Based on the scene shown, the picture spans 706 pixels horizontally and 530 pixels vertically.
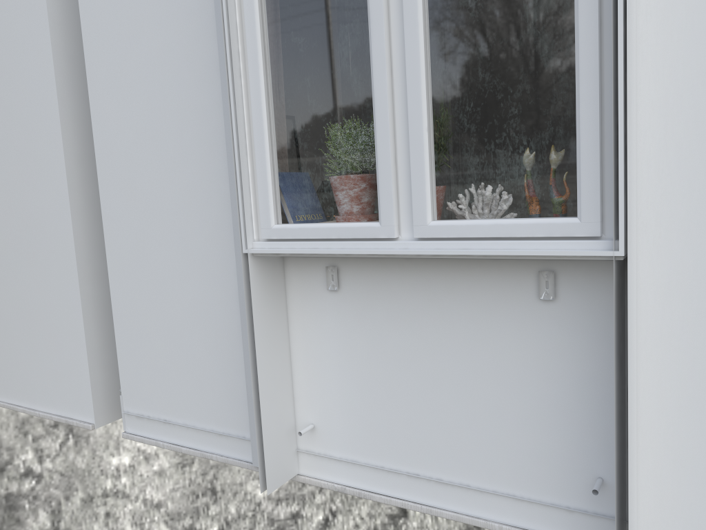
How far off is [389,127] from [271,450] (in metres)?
1.10

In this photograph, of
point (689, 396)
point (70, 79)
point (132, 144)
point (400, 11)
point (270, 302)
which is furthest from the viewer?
point (70, 79)

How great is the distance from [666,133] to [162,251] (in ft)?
5.71

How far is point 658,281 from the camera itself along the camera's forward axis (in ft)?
4.68

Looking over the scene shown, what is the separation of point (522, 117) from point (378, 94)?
0.39m

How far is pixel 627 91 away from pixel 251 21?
107cm

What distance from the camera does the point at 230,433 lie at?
7.46 ft

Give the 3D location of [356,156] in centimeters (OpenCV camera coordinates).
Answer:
(1, -29, 170)

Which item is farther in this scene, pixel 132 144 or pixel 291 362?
pixel 132 144

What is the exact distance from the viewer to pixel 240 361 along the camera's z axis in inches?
86.5

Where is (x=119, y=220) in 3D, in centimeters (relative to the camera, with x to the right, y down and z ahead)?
(-93, -17, 244)

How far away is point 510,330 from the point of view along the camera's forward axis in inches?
65.3

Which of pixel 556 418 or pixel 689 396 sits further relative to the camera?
pixel 556 418

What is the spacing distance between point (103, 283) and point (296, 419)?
1.21 metres

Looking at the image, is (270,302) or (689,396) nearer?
(689,396)

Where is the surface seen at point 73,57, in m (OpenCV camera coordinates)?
(-1.19, -0.87, 2.60)

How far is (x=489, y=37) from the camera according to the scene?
147 centimetres

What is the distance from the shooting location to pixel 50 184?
2.64 m

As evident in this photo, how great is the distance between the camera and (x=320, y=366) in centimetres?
201

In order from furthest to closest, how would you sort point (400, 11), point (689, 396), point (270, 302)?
point (270, 302)
point (400, 11)
point (689, 396)

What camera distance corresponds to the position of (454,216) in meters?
1.58

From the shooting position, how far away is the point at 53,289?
2.74 meters

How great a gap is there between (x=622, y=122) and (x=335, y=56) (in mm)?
787
